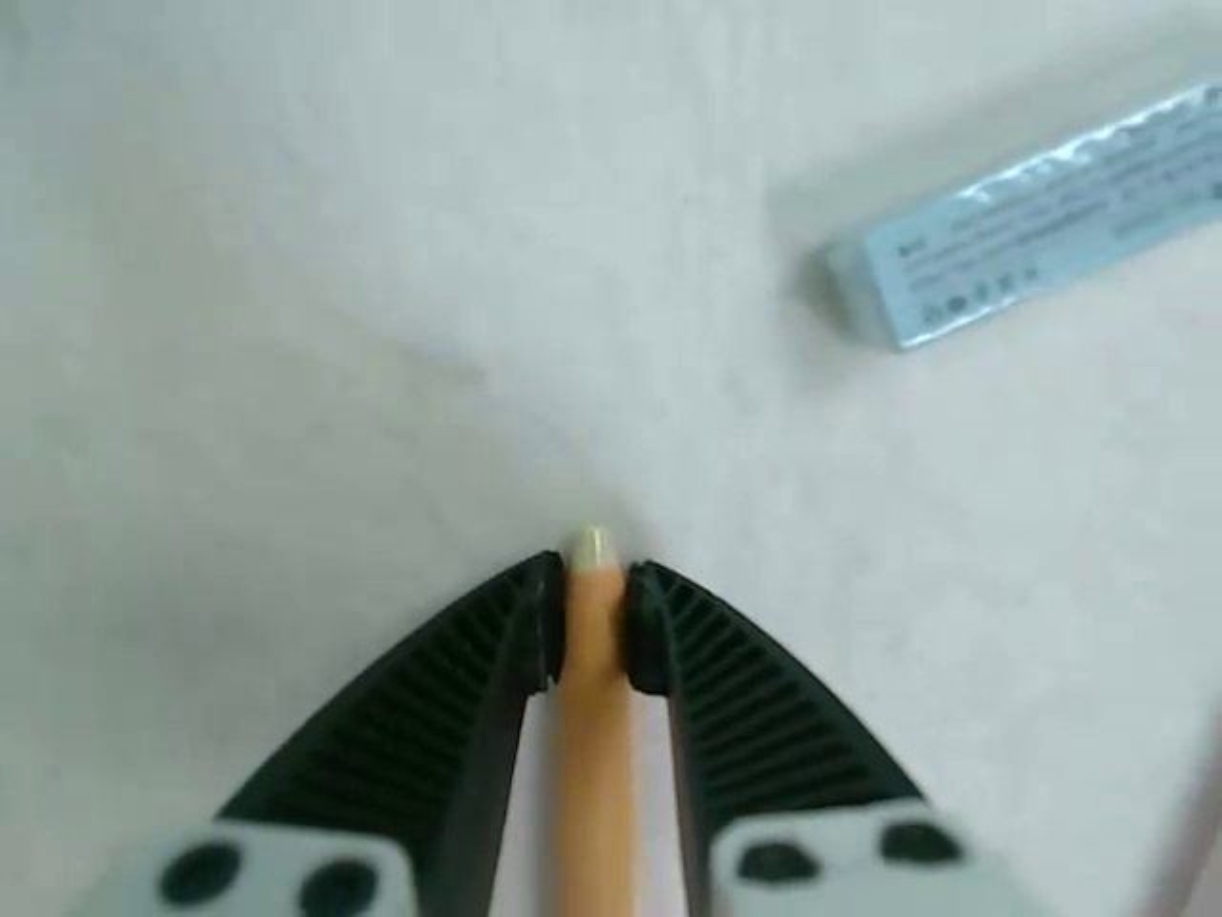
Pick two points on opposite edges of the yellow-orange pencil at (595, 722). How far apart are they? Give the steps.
Real size ≈ 1.1 cm
Opposite edges: (560, 722), (629, 722)
Size in pixels = 629 - 560 = 69 px
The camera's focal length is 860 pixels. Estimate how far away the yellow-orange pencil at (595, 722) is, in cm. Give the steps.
Depth = focal length × real size / size in pixels = 860 × 1.1 / 69 = 13.7 cm
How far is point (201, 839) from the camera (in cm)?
8.0
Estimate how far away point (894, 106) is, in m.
0.12
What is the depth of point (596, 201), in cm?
12.3
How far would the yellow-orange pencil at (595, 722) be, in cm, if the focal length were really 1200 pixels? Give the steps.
Depth = focal length × real size / size in pixels = 1200 × 1.1 / 69 = 19.1 cm
